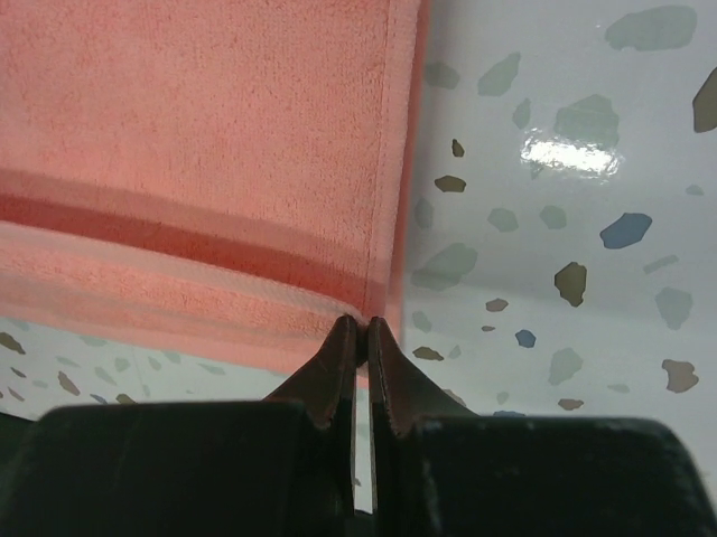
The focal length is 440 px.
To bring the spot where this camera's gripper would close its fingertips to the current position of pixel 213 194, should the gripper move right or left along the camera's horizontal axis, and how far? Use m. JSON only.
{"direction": "left", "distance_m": 0.056}

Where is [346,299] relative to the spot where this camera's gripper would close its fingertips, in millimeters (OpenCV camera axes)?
(-7, -9, 23)

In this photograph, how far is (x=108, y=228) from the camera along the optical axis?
18.2 cm

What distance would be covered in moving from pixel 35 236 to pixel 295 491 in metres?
0.212

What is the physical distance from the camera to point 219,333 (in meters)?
0.204

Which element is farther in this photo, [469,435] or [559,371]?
[559,371]

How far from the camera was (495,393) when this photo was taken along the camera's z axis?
200mm

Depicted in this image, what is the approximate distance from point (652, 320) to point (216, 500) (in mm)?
177

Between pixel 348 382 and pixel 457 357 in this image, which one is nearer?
pixel 348 382

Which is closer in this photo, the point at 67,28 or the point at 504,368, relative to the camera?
the point at 67,28

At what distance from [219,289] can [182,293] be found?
2.0 centimetres

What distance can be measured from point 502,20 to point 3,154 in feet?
0.631

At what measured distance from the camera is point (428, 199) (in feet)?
0.509

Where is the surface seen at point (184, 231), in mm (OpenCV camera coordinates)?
(-73, -18, 175)

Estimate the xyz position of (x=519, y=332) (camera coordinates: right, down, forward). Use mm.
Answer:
(62, 23, 178)

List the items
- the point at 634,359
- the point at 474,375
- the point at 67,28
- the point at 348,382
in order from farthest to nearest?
the point at 474,375 > the point at 634,359 > the point at 67,28 > the point at 348,382

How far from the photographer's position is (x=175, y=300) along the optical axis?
0.194 metres

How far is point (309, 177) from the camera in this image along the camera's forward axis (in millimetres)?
153

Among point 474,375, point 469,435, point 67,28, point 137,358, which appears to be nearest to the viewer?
point 469,435

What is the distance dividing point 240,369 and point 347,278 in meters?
0.096

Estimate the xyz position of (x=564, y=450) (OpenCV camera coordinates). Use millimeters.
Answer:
(14, 13, 32)

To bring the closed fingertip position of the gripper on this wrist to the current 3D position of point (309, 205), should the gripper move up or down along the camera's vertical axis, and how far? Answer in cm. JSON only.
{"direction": "up", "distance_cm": 4.3}

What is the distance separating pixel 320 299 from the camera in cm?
16.7

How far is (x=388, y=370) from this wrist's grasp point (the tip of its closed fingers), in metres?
0.054

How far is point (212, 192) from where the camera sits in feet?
0.539

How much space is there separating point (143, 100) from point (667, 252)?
0.614 feet

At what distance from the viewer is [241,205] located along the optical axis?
0.539 ft
